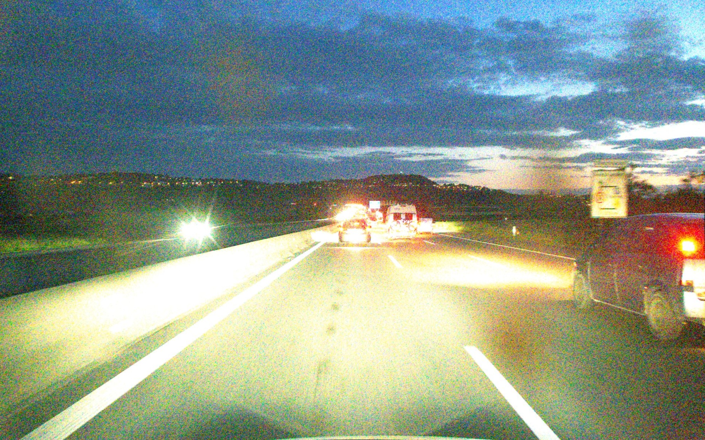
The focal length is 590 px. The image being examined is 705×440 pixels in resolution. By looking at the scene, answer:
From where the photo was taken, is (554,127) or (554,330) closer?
(554,330)

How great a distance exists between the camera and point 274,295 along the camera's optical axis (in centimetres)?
1166

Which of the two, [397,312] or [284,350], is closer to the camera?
[284,350]

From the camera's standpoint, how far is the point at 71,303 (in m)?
6.16

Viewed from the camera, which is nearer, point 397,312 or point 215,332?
point 215,332

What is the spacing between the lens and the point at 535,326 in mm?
8442

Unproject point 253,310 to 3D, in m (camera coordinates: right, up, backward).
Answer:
(-1.71, -1.46, -9.60)

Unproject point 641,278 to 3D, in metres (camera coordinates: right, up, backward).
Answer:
(3.99, -0.84, -8.35)

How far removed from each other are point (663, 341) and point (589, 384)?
256cm

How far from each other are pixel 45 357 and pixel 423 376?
11.6 feet

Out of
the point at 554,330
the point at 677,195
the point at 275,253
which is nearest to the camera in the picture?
the point at 554,330

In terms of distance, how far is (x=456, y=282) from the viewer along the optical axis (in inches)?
561

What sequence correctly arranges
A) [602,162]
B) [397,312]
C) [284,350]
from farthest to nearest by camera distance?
1. [602,162]
2. [397,312]
3. [284,350]

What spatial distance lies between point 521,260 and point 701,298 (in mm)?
15021

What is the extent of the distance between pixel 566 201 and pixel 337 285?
2588 cm

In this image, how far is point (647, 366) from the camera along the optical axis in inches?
245

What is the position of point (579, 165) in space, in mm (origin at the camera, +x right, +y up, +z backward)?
(13251, 2927, -35464)

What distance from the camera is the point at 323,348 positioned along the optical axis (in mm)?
6968

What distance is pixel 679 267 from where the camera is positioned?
24.3ft

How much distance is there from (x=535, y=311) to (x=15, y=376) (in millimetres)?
7636

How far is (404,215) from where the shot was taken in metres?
41.2

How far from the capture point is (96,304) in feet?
21.9

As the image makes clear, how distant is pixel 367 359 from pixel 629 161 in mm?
32752
